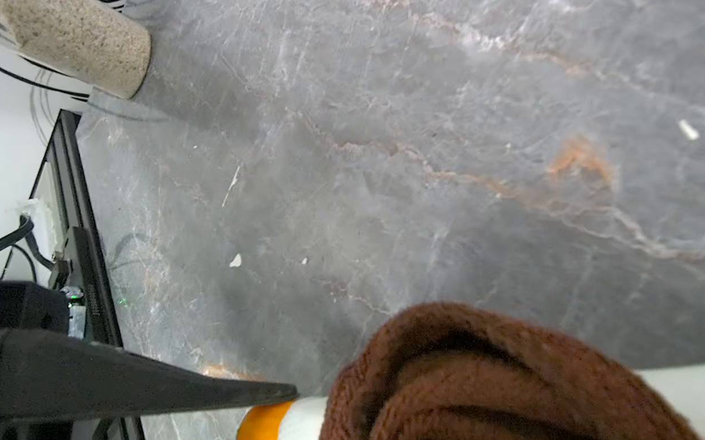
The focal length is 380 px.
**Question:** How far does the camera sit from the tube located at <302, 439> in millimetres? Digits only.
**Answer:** 109

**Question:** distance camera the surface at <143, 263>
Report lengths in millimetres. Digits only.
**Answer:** 296

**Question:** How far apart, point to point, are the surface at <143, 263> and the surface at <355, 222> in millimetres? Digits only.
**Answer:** 208

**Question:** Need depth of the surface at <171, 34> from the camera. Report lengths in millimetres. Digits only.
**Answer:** 337

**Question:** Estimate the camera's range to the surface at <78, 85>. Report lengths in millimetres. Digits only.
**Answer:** 522

